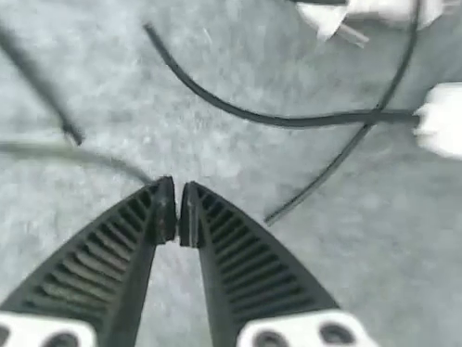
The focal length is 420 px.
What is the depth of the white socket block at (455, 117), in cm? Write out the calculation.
Real size ≈ 3.1 cm
Endpoints: (455, 83), (455, 158)
Size in pixels = 158 - 83 = 75 px
Depth = focal length * real size / size in pixels = 420 * 3.1 / 75 = 17.4 cm
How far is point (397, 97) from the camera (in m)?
0.191
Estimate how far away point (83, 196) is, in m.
0.204
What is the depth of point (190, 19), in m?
0.184
